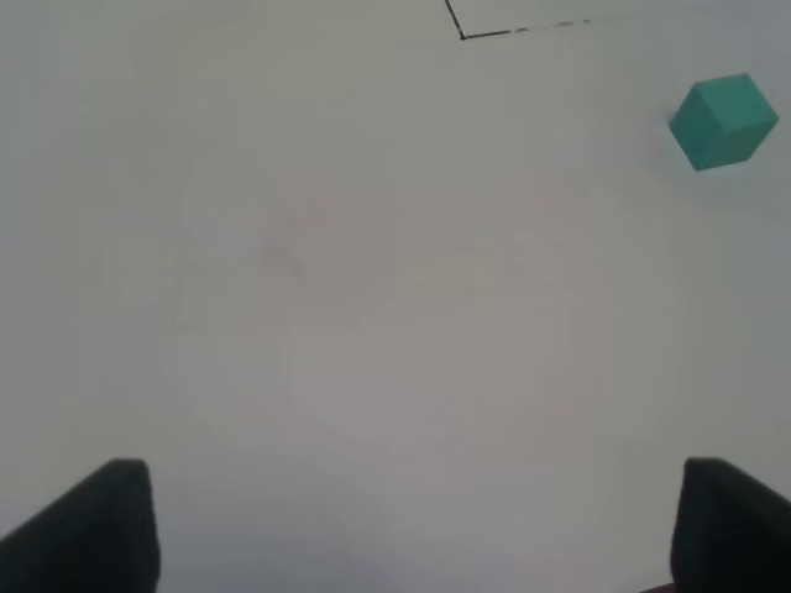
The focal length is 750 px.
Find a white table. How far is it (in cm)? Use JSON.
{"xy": [372, 247], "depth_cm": 42.2}
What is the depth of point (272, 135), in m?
0.45
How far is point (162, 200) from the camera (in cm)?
42.5
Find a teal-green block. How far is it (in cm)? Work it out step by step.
Position in the image: (723, 120)
Endpoints: (698, 81), (746, 160)
Apparent size = √((746 − 698)² + (160 − 81)²) = 92 px
Real size ≈ 5.9 cm
Depth = focal length × real size / apparent size = 750 × 5.9 / 92 = 48.1 cm
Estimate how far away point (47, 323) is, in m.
0.38
